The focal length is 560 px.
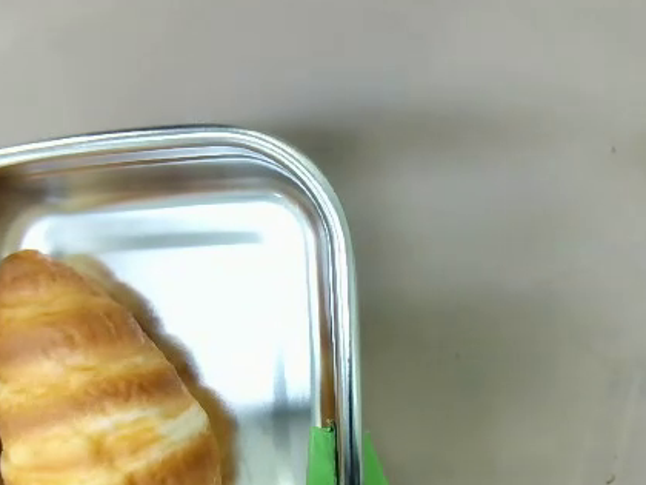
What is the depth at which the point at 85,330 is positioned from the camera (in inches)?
5.37

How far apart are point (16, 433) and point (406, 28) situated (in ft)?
0.546

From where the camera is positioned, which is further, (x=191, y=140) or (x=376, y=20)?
(x=376, y=20)

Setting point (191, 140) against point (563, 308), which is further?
point (563, 308)

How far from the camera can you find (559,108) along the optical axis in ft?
0.557

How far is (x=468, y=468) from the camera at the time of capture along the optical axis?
0.594 ft

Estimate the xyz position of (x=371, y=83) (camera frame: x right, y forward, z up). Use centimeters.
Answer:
(1.5, 17.1, 5.0)

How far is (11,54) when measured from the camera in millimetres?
172

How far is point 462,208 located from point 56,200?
126 mm

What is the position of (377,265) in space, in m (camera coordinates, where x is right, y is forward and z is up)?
(0.017, 0.176, -0.007)

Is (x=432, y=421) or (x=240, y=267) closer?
(x=240, y=267)

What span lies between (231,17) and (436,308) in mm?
116

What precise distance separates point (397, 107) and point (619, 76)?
0.262 feet

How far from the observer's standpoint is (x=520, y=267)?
0.175 m

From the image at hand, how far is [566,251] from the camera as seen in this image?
6.84 inches

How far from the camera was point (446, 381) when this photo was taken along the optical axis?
179 mm

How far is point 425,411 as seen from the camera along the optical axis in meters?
0.180
